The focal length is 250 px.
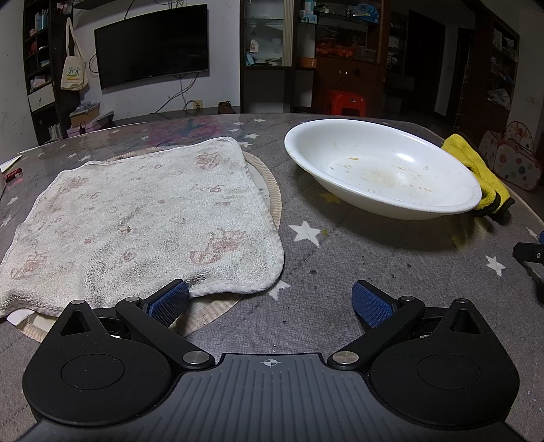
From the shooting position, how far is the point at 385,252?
0.592ft

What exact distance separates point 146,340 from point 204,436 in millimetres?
42

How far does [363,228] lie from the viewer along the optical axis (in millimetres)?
203

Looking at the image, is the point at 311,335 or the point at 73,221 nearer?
the point at 311,335

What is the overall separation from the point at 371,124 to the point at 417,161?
8.3 centimetres

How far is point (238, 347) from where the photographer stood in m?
0.122

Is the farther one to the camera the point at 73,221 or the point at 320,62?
the point at 320,62

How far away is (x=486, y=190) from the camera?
0.198 metres

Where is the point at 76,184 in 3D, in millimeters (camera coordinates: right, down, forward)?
(-261, -52, 267)

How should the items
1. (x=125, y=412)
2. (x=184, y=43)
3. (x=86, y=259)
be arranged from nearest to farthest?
(x=125, y=412), (x=86, y=259), (x=184, y=43)

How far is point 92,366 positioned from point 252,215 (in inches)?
7.05

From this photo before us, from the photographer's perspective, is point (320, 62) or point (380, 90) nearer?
point (320, 62)

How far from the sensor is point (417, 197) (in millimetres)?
240

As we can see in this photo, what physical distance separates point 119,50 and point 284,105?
154.5cm

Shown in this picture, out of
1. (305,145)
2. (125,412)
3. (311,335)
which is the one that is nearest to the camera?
(125,412)

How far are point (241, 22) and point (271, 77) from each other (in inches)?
22.18

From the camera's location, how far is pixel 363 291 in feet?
0.413

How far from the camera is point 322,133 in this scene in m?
0.308

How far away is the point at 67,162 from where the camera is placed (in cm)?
32.8

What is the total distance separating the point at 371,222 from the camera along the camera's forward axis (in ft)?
0.688

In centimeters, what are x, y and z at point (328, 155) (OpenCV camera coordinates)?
(7.2, -8.4, 30.2)

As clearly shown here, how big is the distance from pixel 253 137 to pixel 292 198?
0.177m

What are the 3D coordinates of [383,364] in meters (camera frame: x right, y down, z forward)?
(0.028, 0.035, 0.052)
